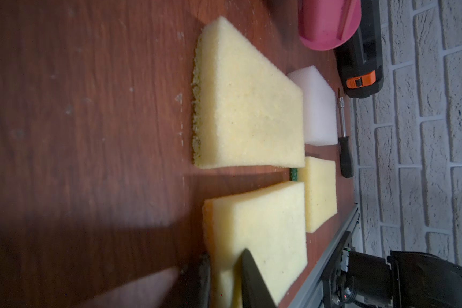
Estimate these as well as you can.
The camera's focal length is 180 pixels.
Q: in the end effector's frame, how should the end effector translate to align with the yellow sponge at (267, 224)? A rough figure will do.
Answer:
2 cm to the right and 1 cm up
Advance the TCP 2.8 cm along its approach direction: would it remain short of the yellow sponge at (267, 224)? Answer yes or no.
Answer:
no
